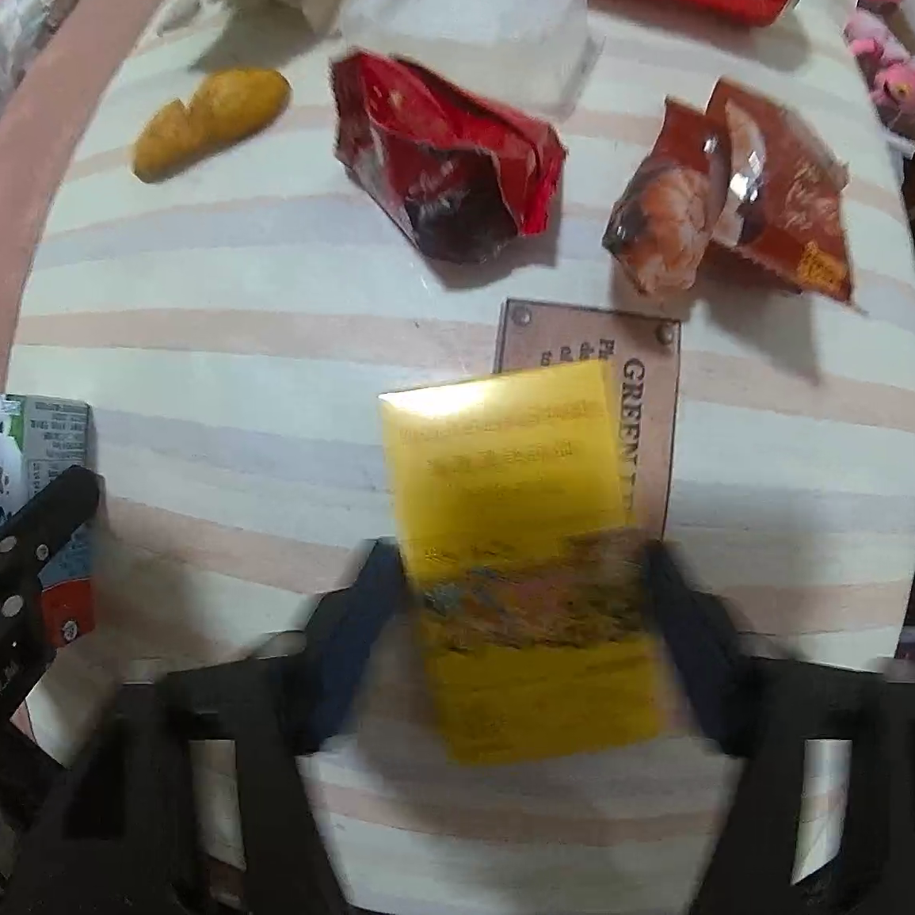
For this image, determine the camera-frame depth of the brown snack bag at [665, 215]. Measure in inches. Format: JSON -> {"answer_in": 4.3}
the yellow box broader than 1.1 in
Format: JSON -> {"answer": true}
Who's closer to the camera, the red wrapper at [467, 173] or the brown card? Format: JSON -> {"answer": "red wrapper"}
